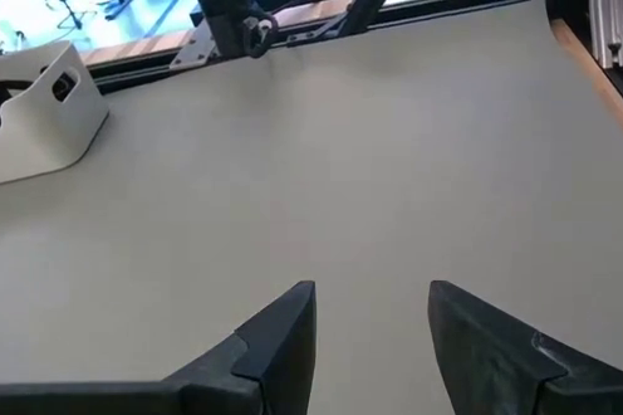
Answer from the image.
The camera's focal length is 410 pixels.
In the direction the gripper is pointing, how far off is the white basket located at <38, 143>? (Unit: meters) 0.296
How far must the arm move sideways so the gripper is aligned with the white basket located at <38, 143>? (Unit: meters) 0.297 left
